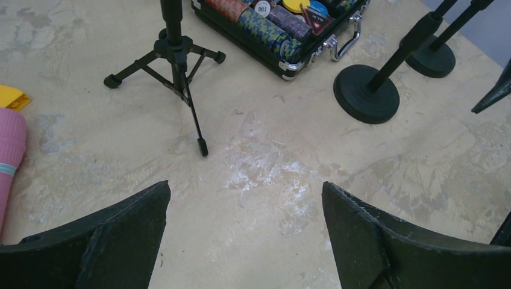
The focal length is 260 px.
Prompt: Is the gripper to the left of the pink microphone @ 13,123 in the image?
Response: no

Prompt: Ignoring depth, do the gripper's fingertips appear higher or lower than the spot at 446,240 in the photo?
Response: higher

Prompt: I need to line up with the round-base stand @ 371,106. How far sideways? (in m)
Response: right 0.180 metres

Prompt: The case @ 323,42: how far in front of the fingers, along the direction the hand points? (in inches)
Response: 12.4 inches

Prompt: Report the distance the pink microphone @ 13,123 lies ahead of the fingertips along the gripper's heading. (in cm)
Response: 11.3 centimetres

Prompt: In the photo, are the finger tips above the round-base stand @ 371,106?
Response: no

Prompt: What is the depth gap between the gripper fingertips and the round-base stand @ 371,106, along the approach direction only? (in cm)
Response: 22.8 centimetres

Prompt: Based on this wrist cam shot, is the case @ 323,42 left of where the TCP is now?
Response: no

